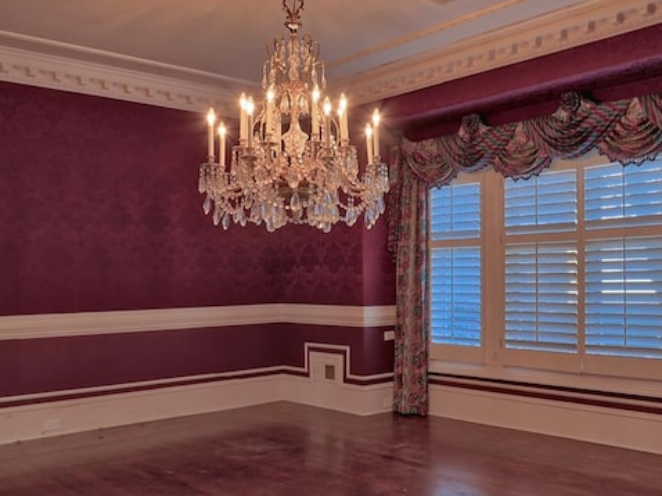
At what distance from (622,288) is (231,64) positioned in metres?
3.44

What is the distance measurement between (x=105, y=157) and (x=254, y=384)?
248 centimetres

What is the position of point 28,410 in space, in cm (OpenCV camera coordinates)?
(-229, 124, 530)

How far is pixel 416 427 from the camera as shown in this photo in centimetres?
550

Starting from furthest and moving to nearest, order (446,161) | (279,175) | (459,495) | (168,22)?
(446,161) > (168,22) > (459,495) > (279,175)

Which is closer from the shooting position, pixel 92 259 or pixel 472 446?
pixel 472 446

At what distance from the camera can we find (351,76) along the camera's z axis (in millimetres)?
5899

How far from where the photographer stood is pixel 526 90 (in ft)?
16.1

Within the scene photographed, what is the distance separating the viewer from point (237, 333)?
6.57 meters

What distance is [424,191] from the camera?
5.96 meters

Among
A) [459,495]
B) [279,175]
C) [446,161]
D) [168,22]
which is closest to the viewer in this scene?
[279,175]

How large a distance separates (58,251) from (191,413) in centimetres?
181

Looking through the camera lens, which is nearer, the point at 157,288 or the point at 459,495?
the point at 459,495

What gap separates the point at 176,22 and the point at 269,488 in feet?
9.94

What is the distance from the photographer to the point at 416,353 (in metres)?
5.97

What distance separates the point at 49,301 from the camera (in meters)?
5.47

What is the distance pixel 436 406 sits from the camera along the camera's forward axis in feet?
19.5

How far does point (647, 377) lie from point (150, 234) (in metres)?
4.12

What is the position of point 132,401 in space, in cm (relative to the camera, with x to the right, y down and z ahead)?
(-167, 129, 584)

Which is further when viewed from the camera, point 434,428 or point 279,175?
point 434,428

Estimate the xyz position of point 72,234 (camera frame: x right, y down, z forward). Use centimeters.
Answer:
(-205, -10, 561)

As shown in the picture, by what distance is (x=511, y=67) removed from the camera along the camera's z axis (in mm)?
4959

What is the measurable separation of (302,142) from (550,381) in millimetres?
3087
